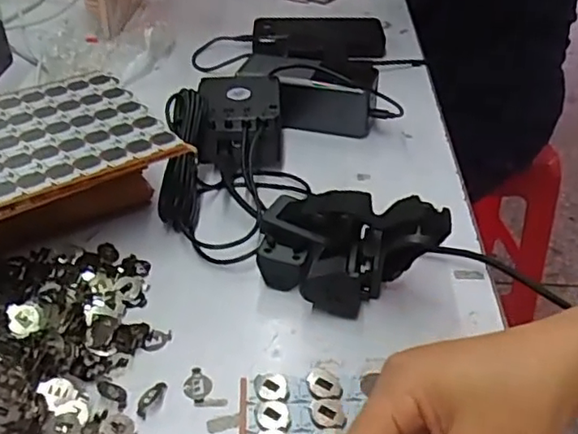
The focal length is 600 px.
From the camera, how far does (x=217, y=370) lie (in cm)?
36.1

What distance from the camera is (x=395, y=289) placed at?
0.41 meters

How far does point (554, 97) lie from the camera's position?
3.179ft

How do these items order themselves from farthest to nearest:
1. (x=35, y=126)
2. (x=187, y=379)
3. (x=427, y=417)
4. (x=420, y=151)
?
(x=420, y=151) > (x=35, y=126) > (x=187, y=379) > (x=427, y=417)

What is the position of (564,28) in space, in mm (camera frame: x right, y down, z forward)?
(404, -275, 886)

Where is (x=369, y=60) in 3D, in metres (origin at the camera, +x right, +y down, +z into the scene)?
(0.092, -0.178, 0.691)

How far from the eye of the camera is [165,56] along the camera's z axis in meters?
0.72

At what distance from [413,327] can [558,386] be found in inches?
5.19

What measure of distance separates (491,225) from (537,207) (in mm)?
301

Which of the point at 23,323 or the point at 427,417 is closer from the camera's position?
the point at 427,417

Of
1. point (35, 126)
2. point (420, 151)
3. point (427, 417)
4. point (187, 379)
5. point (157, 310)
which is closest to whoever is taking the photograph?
point (427, 417)

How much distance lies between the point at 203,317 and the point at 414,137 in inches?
11.07

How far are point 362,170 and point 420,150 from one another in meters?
0.06

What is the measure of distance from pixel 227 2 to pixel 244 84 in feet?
1.63

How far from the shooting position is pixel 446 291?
0.41 meters

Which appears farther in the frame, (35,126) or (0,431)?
(35,126)

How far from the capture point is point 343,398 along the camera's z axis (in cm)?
34.0

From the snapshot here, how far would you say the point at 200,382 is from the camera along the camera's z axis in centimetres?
35.4

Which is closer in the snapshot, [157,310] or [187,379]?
[187,379]

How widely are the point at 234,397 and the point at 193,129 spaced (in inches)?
8.94

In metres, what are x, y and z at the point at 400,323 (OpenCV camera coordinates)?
(0.072, 0.068, 0.390)

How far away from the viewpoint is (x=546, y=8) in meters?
0.85

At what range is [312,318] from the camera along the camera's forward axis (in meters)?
0.39
